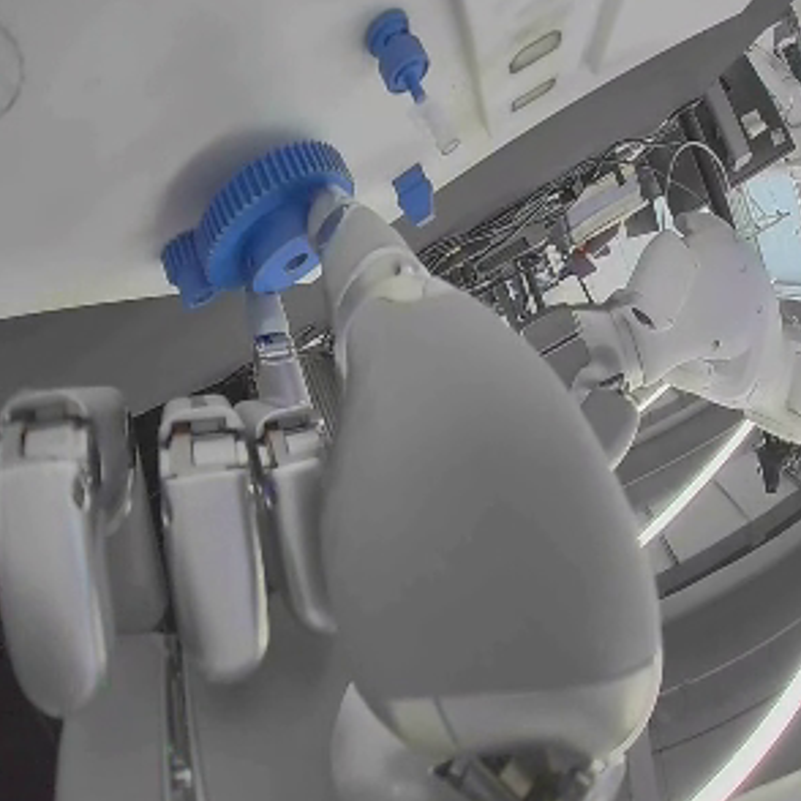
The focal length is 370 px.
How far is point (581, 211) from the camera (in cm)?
72.7
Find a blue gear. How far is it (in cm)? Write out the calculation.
Location: (254, 232)
Opposite edges: (189, 306), (339, 156)
Size in pixels = √((339 − 189)² + (306 − 156)²) = 212 px
Physical size ≈ 7.6 cm
Distance from the camera = focal length × physical size / size in pixels = 370 × 7.6 / 212 = 13.3 cm
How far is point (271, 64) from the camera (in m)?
0.083
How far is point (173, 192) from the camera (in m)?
0.107
